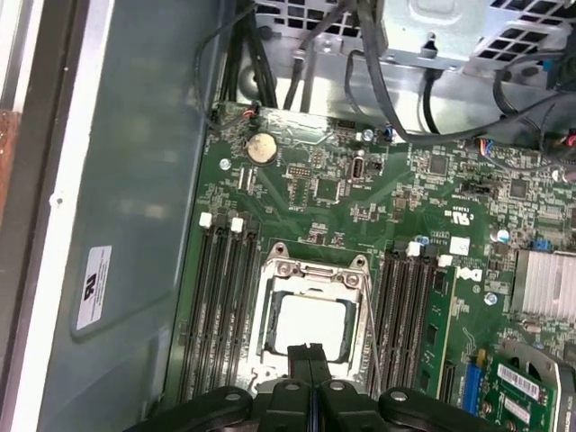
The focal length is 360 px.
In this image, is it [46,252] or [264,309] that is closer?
[46,252]

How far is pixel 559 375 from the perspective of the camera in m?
0.175

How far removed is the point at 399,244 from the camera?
0.744 ft

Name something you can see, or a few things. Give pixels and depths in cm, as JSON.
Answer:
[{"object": "metal-framed socket", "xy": [271, 280], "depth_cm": 24.1}, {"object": "green motherboard", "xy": [342, 189], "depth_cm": 24.6}, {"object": "cpu", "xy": [310, 325], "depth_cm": 23.4}]

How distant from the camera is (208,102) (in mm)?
243

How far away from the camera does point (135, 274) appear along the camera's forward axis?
17.1 centimetres

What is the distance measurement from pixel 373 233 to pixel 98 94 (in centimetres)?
19.0

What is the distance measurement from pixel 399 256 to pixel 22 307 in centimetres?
20.0

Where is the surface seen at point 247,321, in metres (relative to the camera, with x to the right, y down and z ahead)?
(-0.026, 0.069, 0.241)

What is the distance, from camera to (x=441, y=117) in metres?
0.261

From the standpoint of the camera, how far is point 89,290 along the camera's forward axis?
130 mm

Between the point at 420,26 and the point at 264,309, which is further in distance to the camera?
the point at 264,309

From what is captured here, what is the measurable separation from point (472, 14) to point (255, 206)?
6.33 inches

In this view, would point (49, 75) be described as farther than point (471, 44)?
No

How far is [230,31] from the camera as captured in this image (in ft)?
0.868

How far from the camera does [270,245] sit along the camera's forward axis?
0.244 metres

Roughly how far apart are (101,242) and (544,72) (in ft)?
1.025

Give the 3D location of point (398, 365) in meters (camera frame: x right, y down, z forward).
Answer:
(0.075, 0.098, 0.238)
